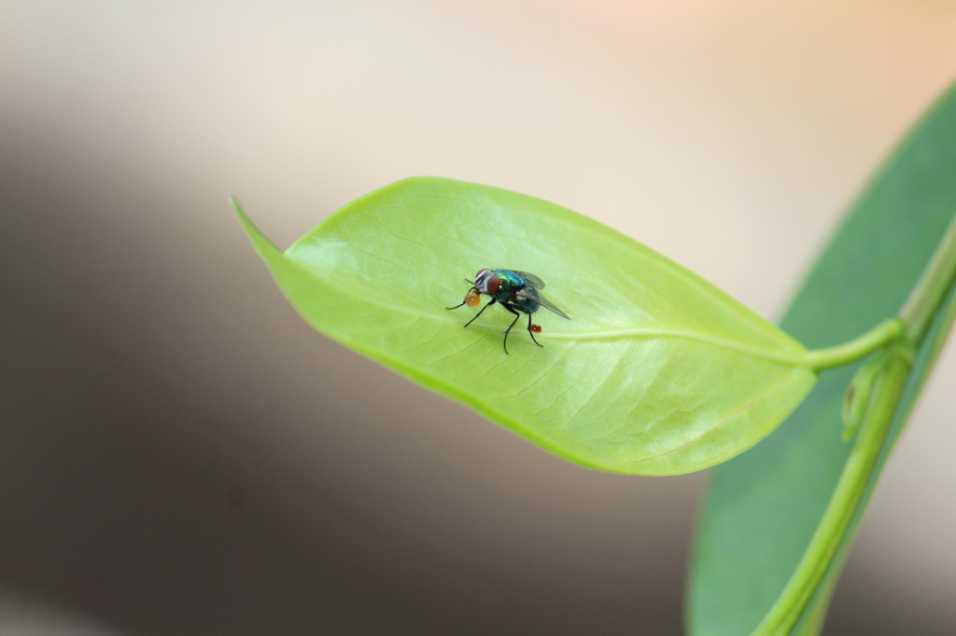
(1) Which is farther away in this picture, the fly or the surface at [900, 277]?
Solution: It's the surface at [900, 277].
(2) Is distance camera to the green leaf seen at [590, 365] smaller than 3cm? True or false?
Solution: False
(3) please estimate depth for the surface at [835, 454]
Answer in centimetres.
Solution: The depth is 11.5cm.
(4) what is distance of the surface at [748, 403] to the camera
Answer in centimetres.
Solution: Roughly 8.0cm.
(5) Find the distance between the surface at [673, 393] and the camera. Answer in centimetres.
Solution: Roughly 7.9cm from the viewpoint.
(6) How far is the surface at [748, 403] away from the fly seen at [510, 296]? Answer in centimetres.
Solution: Roughly 2.1cm in a straight line.
